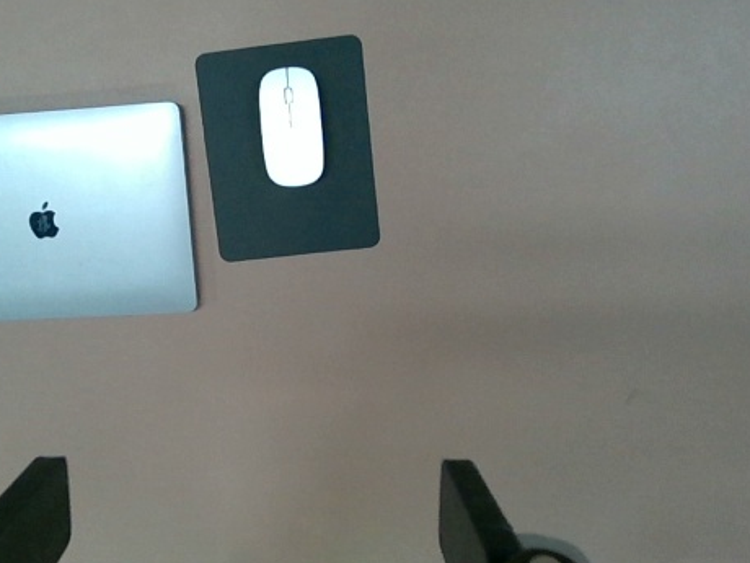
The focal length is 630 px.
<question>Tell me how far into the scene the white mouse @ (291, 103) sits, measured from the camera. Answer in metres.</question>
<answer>Roughly 0.607 m.</answer>
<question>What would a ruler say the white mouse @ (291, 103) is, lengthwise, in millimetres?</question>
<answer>Estimated 114 mm.</answer>
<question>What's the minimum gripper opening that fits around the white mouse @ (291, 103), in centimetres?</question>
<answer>Roughly 5.8 cm.</answer>
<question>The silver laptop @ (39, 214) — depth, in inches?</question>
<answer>Maybe 25.4 in.</answer>
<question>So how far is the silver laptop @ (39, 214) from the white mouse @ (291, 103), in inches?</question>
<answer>Approximately 11.0 in.</answer>
